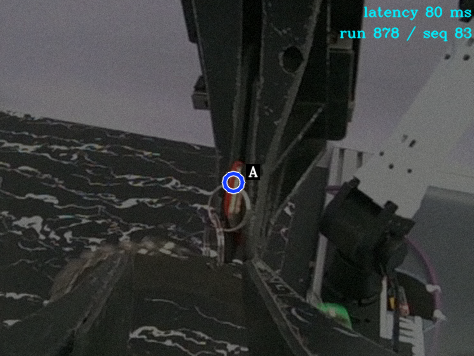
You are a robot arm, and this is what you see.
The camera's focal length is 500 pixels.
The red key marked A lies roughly 0.047 m from the fingertips.
